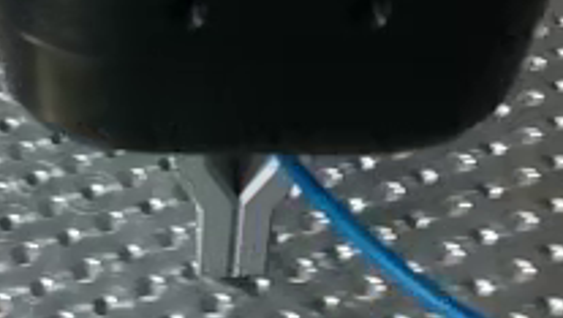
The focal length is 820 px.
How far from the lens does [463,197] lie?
0.272 metres

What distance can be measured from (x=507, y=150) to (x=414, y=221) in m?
0.046

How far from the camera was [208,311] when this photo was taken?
9.33 inches

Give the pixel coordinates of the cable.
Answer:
(458, 311)

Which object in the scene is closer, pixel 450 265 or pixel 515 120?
pixel 450 265

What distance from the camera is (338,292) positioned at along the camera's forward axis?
0.792ft

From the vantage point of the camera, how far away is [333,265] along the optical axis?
24.9cm

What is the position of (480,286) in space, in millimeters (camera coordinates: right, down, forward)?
(57, 37, 249)

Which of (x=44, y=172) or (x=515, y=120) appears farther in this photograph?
(x=515, y=120)

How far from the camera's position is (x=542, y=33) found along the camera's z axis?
0.336 metres

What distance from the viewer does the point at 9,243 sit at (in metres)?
0.244

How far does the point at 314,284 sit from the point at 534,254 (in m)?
0.067

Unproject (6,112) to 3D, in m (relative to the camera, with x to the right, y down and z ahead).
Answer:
(-0.096, -0.017, 0.283)

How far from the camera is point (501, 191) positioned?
10.89 inches

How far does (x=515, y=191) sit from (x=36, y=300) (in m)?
0.154

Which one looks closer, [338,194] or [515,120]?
[338,194]

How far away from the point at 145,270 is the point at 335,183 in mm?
70

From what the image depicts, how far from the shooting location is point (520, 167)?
28.4 cm
